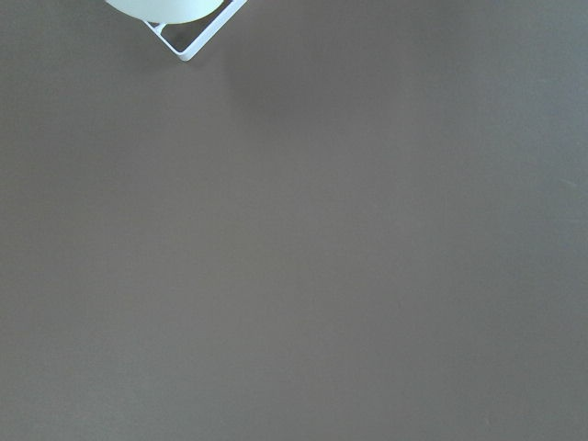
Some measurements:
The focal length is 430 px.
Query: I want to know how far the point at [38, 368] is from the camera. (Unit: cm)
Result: 33.5 centimetres
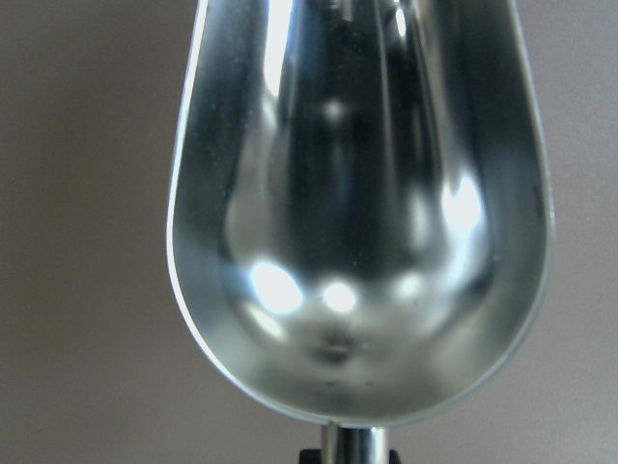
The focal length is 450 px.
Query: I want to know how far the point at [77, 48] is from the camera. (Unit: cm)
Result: 17.6 centimetres
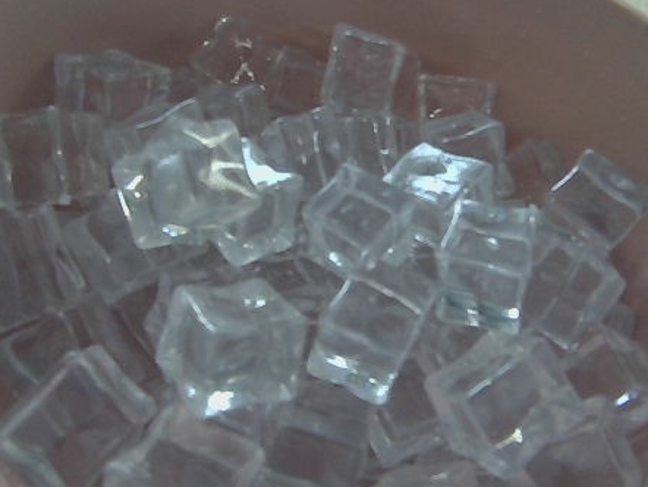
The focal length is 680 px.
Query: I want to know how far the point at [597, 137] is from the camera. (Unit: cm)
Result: 22.7 centimetres
